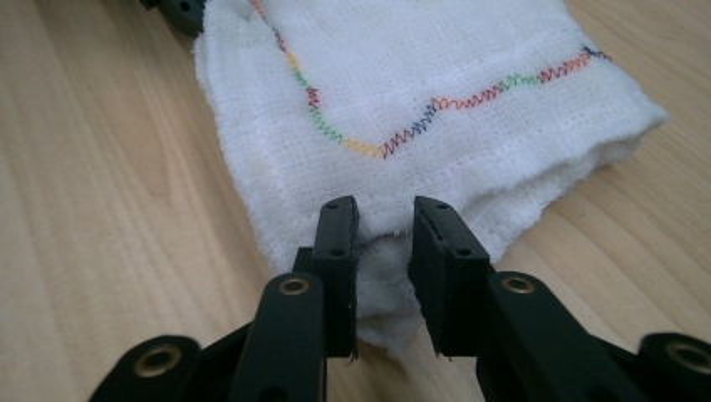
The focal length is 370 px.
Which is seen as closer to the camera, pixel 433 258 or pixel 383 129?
pixel 433 258

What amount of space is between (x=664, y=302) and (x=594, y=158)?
0.169ft

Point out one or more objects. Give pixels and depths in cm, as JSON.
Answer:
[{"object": "cloth", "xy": [418, 76], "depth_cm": 12.4}]

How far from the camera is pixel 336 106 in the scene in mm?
115

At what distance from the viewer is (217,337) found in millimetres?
102

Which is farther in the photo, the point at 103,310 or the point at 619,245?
the point at 619,245

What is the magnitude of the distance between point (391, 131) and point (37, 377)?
116 millimetres

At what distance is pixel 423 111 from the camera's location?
0.375 ft

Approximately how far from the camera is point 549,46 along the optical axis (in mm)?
129

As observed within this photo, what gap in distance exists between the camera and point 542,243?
0.393 ft

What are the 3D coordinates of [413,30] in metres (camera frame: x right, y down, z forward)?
(0.022, -0.064, 0.137)

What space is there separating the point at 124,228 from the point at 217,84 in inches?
2.14

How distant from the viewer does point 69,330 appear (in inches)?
3.94

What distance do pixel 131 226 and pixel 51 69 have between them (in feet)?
0.265

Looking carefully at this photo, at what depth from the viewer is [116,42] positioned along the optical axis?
5.91 inches

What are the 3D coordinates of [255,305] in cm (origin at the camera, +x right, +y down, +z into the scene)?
(-2.9, 3.1, 10.7)

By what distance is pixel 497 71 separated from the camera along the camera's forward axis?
124mm

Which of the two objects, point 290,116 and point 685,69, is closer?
point 290,116
